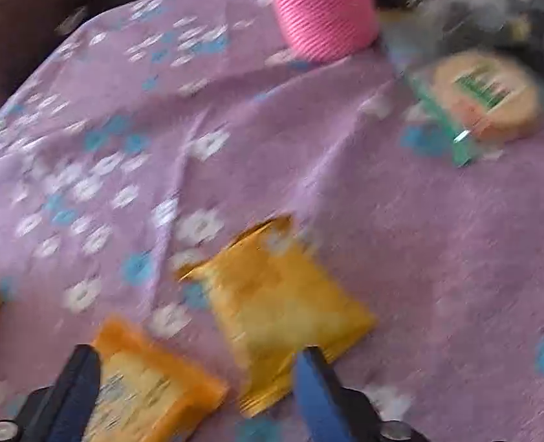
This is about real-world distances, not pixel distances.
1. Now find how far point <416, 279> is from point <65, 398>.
Approximately 0.156 metres.
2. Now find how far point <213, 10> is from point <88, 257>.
Approximately 0.336 metres.
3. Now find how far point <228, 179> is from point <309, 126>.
Approximately 0.063 metres.
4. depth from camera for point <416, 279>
Approximately 0.179 metres.
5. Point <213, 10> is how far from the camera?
Approximately 0.424 metres.
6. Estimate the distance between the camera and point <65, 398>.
Approximately 0.074 metres.
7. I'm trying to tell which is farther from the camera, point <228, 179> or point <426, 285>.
Point <228, 179>.
